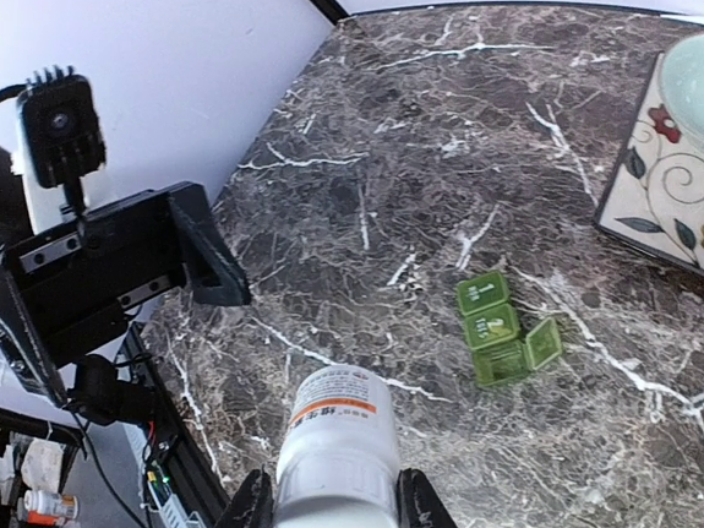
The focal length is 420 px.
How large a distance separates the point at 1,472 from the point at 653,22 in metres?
1.783

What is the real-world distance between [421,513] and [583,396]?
0.247 metres

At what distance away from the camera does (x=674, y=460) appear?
7.91 inches

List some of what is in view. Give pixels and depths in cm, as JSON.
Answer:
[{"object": "white bottle", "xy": [337, 472], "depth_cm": 8.2}, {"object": "green pill box", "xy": [503, 331], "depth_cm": 29.4}]

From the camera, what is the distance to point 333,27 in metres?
0.766

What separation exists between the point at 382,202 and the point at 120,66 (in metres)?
0.484

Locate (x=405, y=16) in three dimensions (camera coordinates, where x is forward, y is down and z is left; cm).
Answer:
(58.4, -39.2, -8.8)

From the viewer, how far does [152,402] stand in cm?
55.1

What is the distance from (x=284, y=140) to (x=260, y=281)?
9.52 inches

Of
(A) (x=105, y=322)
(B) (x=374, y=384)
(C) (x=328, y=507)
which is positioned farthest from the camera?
(A) (x=105, y=322)

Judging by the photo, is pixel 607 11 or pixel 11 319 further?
pixel 607 11

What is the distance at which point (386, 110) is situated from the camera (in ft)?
1.688

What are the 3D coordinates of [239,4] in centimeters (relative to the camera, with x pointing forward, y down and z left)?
(63.7, -46.8, 19.7)

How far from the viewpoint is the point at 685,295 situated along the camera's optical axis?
0.780 feet

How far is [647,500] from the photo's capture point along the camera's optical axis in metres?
0.201

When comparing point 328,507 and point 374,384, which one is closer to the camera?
point 328,507

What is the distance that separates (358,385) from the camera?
4.57 inches

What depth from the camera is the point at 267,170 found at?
2.049 ft
